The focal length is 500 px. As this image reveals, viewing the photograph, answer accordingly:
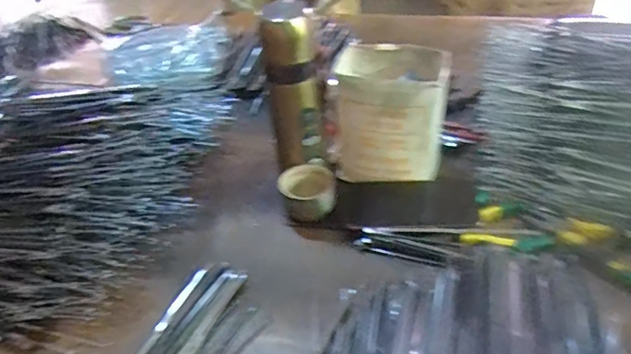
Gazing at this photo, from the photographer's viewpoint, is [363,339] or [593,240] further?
[593,240]

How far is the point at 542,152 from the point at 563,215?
76 mm

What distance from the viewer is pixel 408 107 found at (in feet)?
1.756

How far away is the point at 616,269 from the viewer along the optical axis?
1.620 ft

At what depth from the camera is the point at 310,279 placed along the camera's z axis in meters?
0.546

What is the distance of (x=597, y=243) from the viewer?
524 millimetres

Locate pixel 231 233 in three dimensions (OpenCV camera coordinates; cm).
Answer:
(-10.4, 7.0, 61.2)

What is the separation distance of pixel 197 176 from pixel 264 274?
0.178m

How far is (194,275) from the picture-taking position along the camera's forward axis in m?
0.558

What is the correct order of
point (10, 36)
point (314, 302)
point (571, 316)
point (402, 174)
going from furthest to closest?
point (10, 36) → point (402, 174) → point (314, 302) → point (571, 316)

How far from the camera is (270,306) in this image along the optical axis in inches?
20.70

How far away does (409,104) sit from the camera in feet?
1.746

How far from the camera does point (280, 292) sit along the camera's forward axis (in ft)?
1.766

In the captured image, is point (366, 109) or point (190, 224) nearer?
point (366, 109)

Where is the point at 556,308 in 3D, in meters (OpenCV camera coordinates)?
(0.209, 0.114, 0.430)

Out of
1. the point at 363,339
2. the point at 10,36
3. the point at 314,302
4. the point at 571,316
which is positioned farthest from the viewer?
the point at 10,36

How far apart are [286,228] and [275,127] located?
12.5 cm

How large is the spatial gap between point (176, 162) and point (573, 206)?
468 mm

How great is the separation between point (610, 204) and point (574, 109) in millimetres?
116

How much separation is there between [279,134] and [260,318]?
221 millimetres

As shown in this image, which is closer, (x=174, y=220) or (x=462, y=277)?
(x=462, y=277)

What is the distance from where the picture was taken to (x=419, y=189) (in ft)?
2.148

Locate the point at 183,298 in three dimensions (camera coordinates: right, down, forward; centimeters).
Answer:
(-14.3, 13.2, 53.7)
